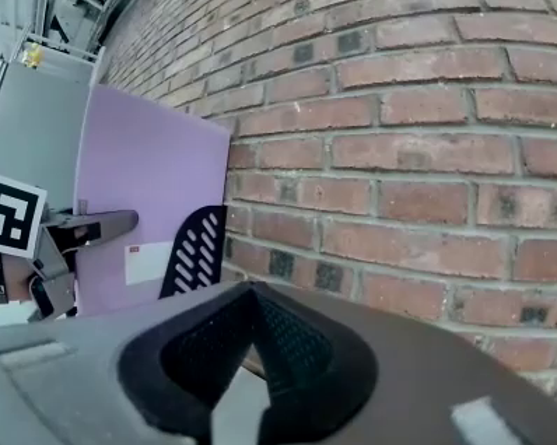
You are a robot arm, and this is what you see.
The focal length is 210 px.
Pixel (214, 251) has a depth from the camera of 383mm.
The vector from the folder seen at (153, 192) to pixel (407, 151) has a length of 343mm.
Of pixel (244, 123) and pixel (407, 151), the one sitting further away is pixel (244, 123).
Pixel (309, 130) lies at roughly 300mm from the camera.
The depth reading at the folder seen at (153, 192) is 263mm.
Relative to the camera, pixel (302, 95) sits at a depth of 297mm.
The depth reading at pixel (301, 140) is 309mm.
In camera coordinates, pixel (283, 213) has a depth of 335mm.
